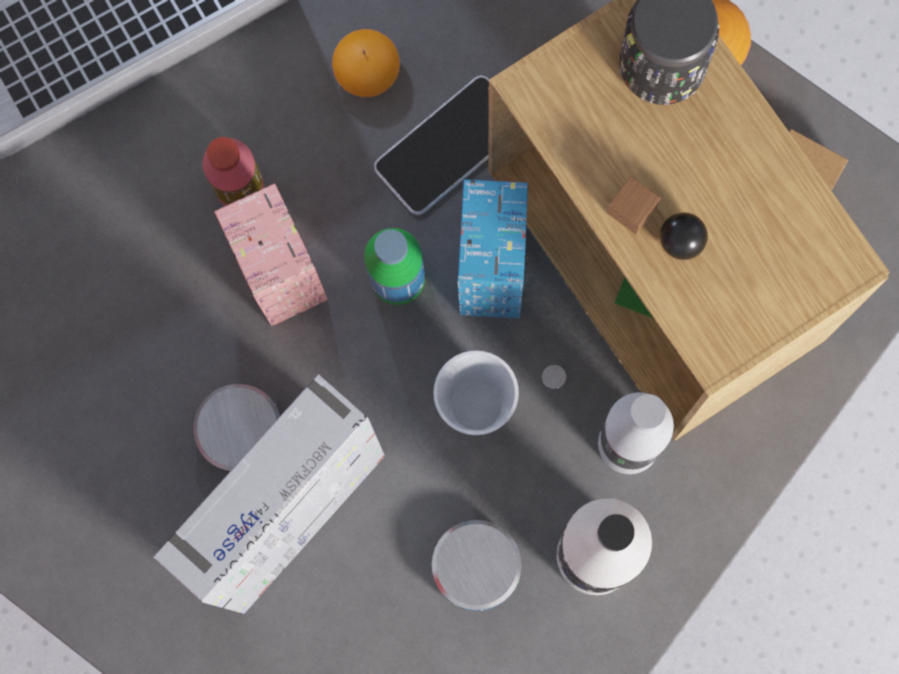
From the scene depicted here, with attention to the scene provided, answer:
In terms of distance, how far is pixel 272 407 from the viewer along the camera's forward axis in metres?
1.898

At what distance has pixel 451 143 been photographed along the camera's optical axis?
1968 millimetres

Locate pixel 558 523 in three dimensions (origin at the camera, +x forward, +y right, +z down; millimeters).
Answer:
(1909, 106, 181)

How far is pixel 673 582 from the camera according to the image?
1897 millimetres

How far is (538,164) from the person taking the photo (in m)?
1.965

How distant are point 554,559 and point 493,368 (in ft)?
0.644

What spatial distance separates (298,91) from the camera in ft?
6.523

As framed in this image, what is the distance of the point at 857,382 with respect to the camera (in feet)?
6.323

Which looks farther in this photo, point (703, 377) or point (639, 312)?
point (639, 312)

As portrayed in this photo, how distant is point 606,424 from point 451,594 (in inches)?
8.94

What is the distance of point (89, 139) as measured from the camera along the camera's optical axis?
198.3 cm

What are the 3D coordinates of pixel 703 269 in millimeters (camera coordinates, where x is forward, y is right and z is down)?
(1639, 212, -56)

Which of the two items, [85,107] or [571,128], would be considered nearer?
[571,128]

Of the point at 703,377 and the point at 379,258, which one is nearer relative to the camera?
the point at 703,377

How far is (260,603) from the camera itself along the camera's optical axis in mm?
1901

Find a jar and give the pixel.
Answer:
(668,48)

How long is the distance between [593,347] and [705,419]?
0.430ft

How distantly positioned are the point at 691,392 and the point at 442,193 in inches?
12.38
